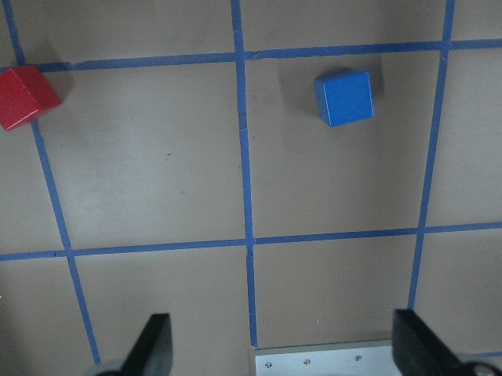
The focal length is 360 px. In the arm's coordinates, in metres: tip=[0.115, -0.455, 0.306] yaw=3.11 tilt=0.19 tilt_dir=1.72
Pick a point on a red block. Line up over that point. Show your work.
Red block: pixel (27, 95)
Where the gripper would land: (253, 161)
Error right in the image ≈ -0.234 m
Error up in the image ≈ 0.089 m
Image right, in the arm's axes = (cos(yaw), sin(yaw)) = (cos(3.11), sin(3.11)) = (-1.000, 0.032)
Image up, in the arm's axes = (-sin(yaw), cos(yaw)) = (-0.032, -1.000)
Move = error right × image right + error up × image up = -0.234 × (-1.000, 0.032) + 0.089 × (-0.032, -1.000) = (0.231, -0.096) m
Target = tip + move = (0.115, -0.455) + (0.231, -0.096) = (0.346, -0.551) m
Length of the move = √(0.231² + (-0.096)²) = 0.250 m
Lined up to begin with (within 0.02 m)? 0.250 ≥ 0.02, so no
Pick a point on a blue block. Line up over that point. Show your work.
Blue block: pixel (342, 92)
Where the gripper would land: (253, 161)
Error right in the image ≈ 0.093 m
Error up in the image ≈ 0.085 m
Image right, in the arm's axes = (cos(yaw), sin(yaw)) = (cos(3.11), sin(3.11)) = (-1.000, 0.032)
Image up, in the arm's axes = (-sin(yaw), cos(yaw)) = (-0.032, -1.000)
Move = error right × image right + error up × image up = 0.093 × (-1.000, 0.032) + 0.085 × (-0.032, -1.000) = (-0.096, -0.082) m
Target = tip + move = (0.115, -0.455) + (-0.096, -0.082) = (0.019, -0.537) m
Length of the move = √((-0.096)² + (-0.082)²) = 0.126 m
Lined up to begin with (within 0.02 m)? 0.126 ≥ 0.02, so no
